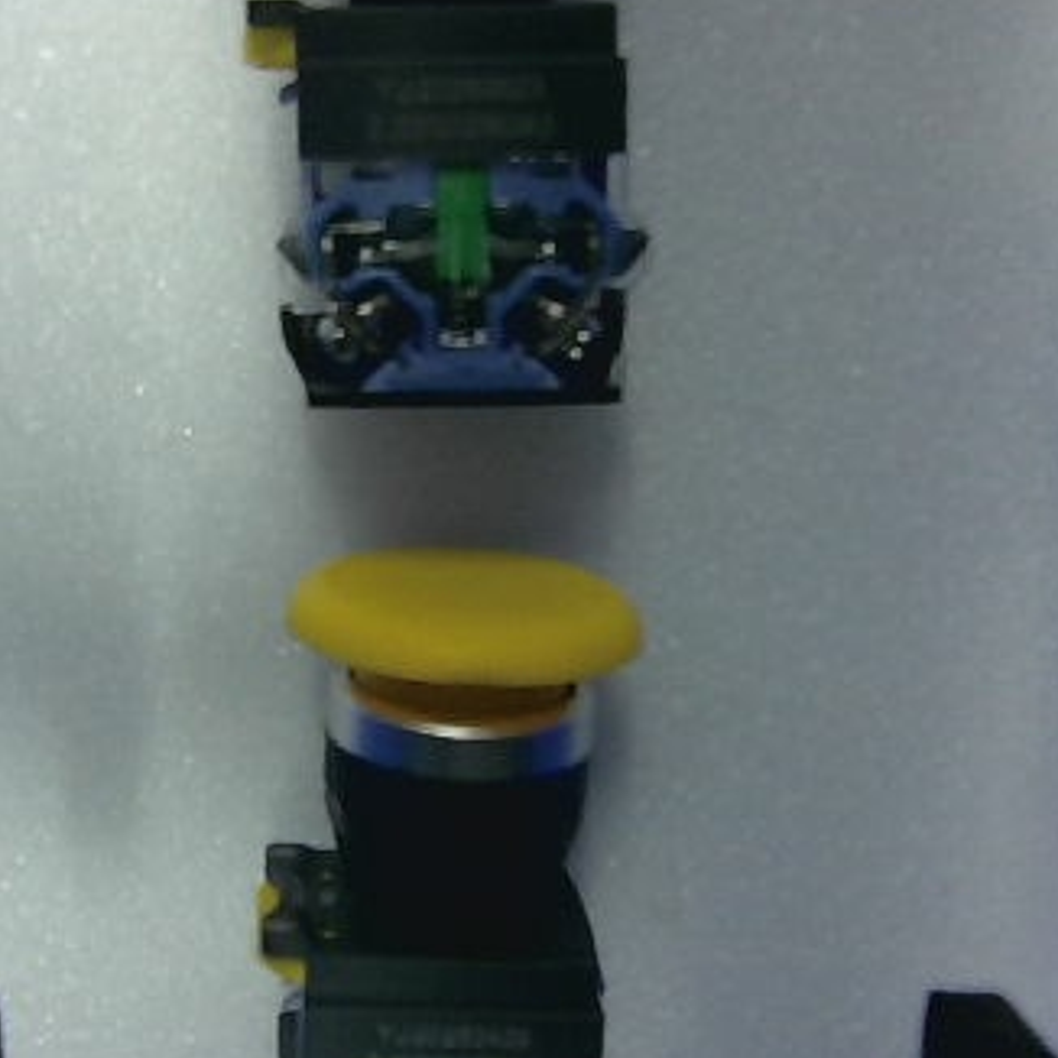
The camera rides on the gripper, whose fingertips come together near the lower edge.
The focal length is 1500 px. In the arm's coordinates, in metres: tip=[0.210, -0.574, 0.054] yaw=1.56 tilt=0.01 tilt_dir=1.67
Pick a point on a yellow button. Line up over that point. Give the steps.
Yellow button: at (420, 615)
Where the gripper would land: (475, 1022)
Offset right in the picture ≈ -0.005 m
Offset up in the picture ≈ 0.043 m
Picture right, in the arm's axes = (cos(yaw), sin(yaw)) = (cos(1.56), sin(1.56)) = (0.011, 1.000)
Picture up, in the arm's axes = (-sin(yaw), cos(yaw)) = (-1.000, 0.011)
Move = offset right × picture right + offset up × picture up = -0.005 × (0.011, 1.000) + 0.043 × (-1.000, 0.011) = (-0.043, -0.005) m
Goal = tip + move = (0.210, -0.574) + (-0.043, -0.005) = (0.167, -0.579) m
Length of the move = √((-0.043)² + (-0.005)²) = 0.043 m
Lined up before the move (within 0.02 m)? 0.043 ≥ 0.02, so no
